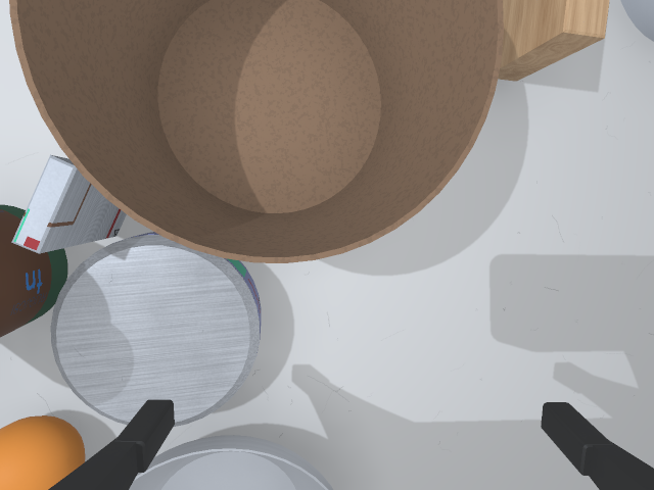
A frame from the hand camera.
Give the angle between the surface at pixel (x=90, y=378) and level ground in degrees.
0
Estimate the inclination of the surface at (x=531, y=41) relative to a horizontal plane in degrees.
90
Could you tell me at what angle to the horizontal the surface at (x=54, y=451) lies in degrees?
65
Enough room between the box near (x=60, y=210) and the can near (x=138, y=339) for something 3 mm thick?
Yes
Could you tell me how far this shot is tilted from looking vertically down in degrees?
10
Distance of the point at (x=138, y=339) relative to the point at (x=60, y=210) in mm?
63
